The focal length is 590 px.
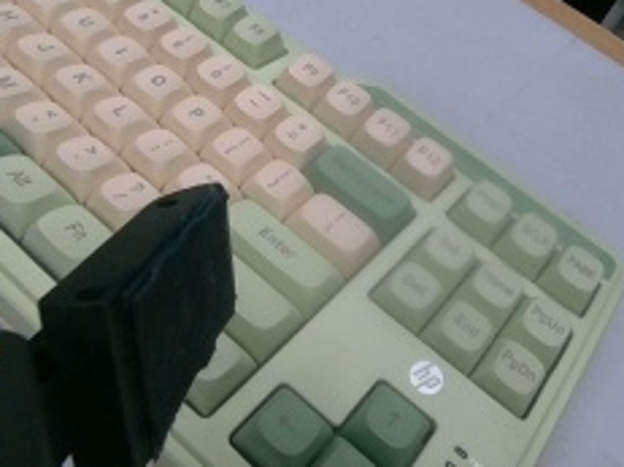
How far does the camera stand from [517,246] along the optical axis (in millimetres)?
191

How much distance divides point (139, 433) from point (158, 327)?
1.2cm

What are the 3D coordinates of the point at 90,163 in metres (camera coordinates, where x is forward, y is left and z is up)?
(0.181, 0.063, 0.021)

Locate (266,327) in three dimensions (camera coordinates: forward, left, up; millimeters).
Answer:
(159, 11, -25)

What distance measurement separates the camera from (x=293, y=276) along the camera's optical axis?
17.1 centimetres

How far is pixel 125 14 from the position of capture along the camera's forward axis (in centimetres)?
22.3

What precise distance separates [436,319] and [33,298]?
0.108m

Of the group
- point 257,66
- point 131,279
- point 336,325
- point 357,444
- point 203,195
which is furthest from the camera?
point 257,66

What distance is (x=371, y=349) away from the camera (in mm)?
169

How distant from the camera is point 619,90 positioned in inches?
13.95

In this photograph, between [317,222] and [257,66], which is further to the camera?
[257,66]

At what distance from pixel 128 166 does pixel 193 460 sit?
91 millimetres

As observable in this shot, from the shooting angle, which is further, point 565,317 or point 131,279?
point 565,317

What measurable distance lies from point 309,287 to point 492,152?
15.4 centimetres

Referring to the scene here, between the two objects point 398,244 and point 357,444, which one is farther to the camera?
point 398,244

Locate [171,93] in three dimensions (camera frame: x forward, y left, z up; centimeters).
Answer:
(20.6, 4.7, 4.8)

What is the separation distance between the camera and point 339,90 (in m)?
0.217

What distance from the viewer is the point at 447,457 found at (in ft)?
0.506

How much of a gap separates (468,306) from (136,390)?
123mm

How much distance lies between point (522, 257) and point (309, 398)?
86 millimetres

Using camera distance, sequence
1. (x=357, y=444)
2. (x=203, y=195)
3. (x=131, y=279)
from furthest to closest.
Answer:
1. (x=357, y=444)
2. (x=203, y=195)
3. (x=131, y=279)

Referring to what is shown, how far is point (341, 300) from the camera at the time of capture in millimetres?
176

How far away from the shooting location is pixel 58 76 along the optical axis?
0.200 meters
